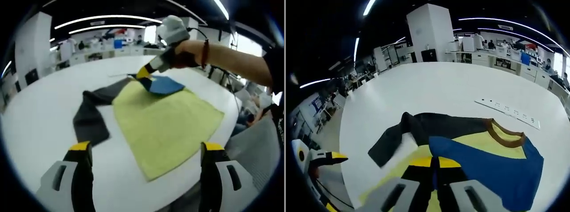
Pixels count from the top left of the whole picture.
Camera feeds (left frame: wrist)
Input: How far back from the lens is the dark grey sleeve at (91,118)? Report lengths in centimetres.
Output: 23.0 centimetres.
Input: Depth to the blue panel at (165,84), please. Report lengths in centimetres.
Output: 43.3 centimetres.
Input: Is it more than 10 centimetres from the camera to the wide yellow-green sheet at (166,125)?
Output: Yes.
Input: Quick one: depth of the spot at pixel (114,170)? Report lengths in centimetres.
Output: 13.8 centimetres.
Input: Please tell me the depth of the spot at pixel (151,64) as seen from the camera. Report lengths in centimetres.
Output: 21.6 centimetres.
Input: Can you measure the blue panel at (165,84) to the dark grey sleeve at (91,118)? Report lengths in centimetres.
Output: 34.5 centimetres.
